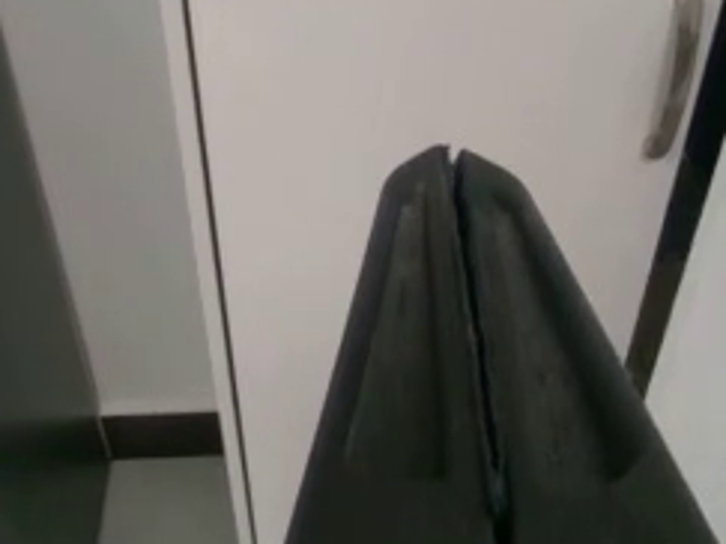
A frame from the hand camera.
Input: which is deeper the spot at pixel (x=55, y=16) or the spot at pixel (x=183, y=85)
Output: It would be the spot at pixel (x=55, y=16).
Input: What's the depth of the spot at pixel (x=584, y=136) in this frame? Measure in inches.
Output: Estimated at 18.6 inches.
Input: The spot at pixel (x=584, y=136) and the spot at pixel (x=13, y=399): distance? Measure in inches.
Output: Approximately 18.8 inches.
Input: Which one is more in the foreground, the spot at pixel (x=135, y=413) or the spot at pixel (x=13, y=399)?
Output: The spot at pixel (x=13, y=399), I think.
Input: How far is the spot at pixel (x=261, y=354) from me, looking through this camera? Measure in inches.
Output: 22.4 inches or so.
